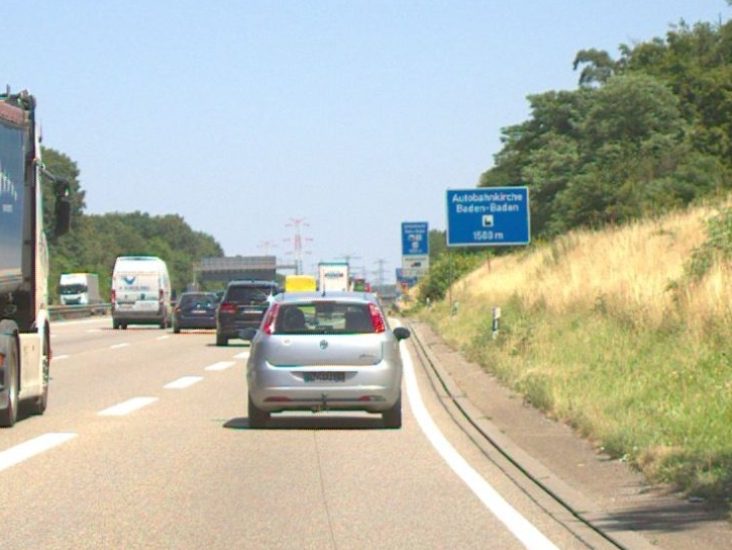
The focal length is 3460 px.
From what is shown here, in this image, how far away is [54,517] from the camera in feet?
73.1

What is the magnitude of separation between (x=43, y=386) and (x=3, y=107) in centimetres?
514

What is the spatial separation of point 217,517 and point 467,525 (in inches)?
64.8

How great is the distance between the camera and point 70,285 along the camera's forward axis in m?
40.2

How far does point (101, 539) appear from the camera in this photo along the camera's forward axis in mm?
20347

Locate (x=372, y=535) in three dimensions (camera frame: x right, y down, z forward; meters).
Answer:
(0.04, 1.58, 21.22)

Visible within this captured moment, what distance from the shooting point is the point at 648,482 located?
86.6ft

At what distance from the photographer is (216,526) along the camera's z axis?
70.6 feet

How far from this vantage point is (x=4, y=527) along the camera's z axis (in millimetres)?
21156

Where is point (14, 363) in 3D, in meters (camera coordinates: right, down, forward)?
(-3.62, 0.90, 35.52)

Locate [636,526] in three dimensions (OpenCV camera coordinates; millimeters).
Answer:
(1727, 1592, 22082)

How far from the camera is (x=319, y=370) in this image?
35605mm

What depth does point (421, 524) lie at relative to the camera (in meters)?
22.3

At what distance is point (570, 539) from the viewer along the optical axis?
68.5ft
